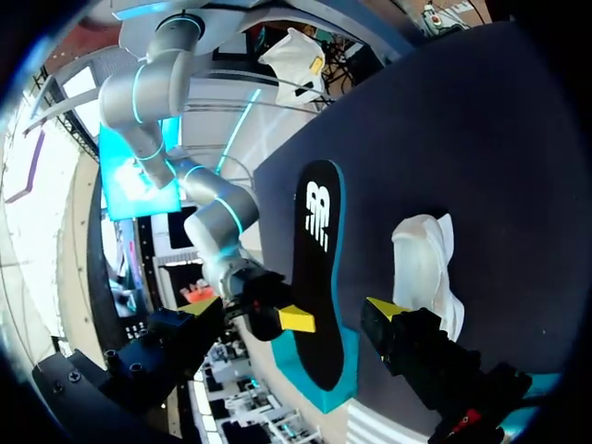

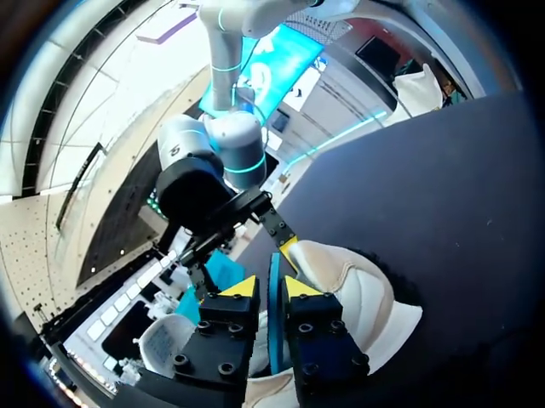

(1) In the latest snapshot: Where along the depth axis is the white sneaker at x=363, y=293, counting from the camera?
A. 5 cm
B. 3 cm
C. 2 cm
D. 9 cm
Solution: D. 9 cm
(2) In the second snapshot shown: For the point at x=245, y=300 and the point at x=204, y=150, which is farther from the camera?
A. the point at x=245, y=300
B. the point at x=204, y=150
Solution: B. the point at x=204, y=150
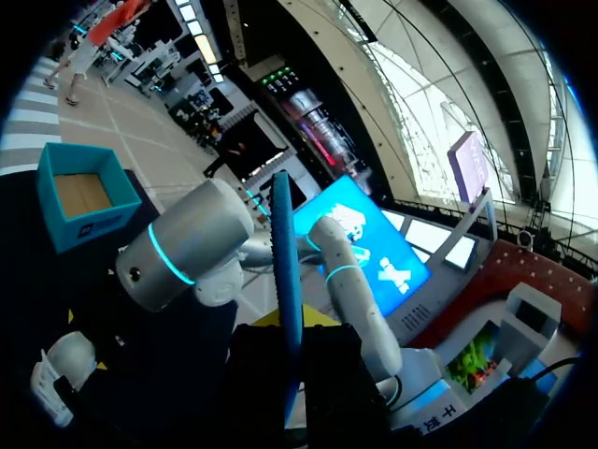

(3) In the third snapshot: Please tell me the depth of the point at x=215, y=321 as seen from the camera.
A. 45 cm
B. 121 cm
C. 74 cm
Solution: C. 74 cm
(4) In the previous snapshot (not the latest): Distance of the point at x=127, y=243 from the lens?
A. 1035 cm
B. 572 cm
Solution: B. 572 cm
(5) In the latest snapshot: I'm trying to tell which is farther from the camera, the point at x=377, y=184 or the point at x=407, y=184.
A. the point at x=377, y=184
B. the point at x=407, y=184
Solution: A. the point at x=377, y=184
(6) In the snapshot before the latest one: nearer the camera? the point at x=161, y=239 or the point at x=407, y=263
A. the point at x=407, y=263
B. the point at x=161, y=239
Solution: A. the point at x=407, y=263
